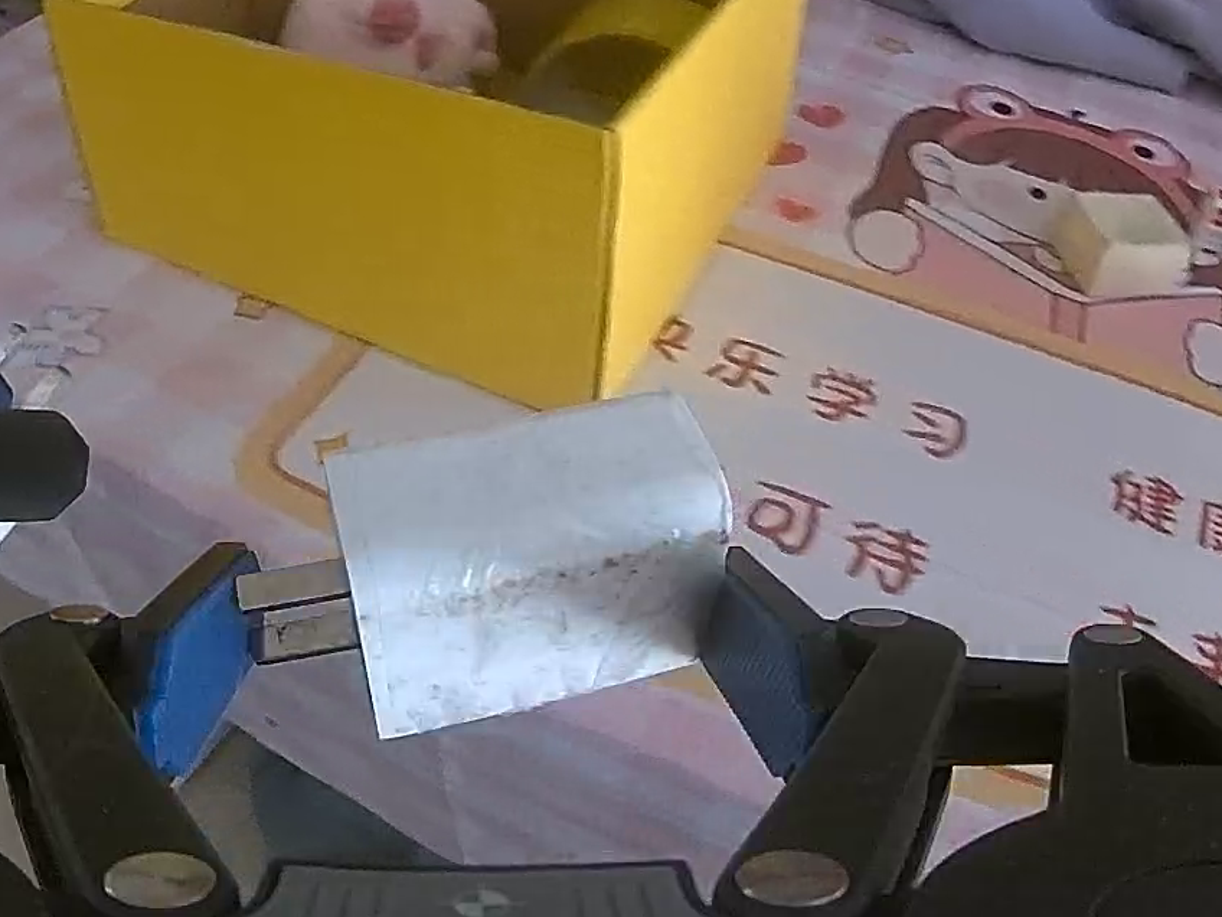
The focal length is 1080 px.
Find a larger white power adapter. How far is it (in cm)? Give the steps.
Position in the image: (533, 557)
Edges: (350, 600), (734, 523)
Size in the image = sqrt((734 - 350)**2 + (600 - 523)**2) = 392 px
True size ~ 4.4 cm
Distance from the camera = focal length * true size / size in the image = 1080 * 4.4 / 392 = 12.1 cm
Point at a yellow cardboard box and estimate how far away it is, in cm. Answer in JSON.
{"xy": [397, 204], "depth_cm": 34.4}
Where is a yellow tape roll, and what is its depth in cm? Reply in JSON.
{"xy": [627, 38], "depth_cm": 41.9}
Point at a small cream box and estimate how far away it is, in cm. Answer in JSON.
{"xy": [1124, 240], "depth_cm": 39.7}
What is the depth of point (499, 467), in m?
0.12
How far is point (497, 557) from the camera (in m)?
0.12
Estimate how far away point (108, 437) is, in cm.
36.6
